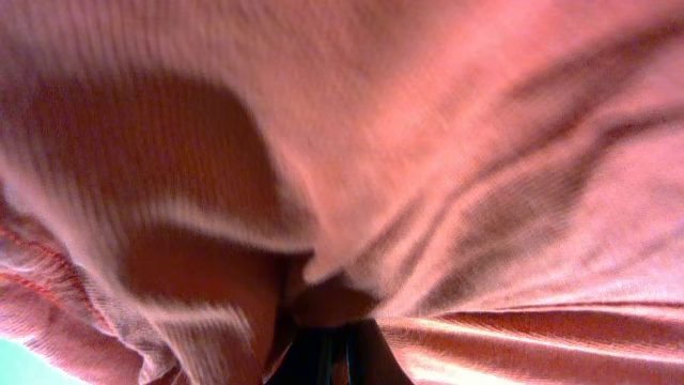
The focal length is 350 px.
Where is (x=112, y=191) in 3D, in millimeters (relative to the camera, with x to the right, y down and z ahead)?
(-45, 0, 67)

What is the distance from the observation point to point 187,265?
0.247 ft

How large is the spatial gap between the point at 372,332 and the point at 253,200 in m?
0.037

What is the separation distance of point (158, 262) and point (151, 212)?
1.2cm

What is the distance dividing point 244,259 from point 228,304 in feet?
0.034

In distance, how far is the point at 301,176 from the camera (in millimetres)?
70

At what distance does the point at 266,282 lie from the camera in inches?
3.18

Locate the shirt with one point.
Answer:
[429,139]

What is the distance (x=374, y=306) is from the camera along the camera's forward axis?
0.294 ft

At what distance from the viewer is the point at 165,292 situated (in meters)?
0.075

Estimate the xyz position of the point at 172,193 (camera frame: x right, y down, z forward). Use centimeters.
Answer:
(-3.4, 0.0, 6.8)

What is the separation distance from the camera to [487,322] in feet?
0.331

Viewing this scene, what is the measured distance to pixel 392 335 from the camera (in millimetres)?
104

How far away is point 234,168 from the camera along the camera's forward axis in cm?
6.9
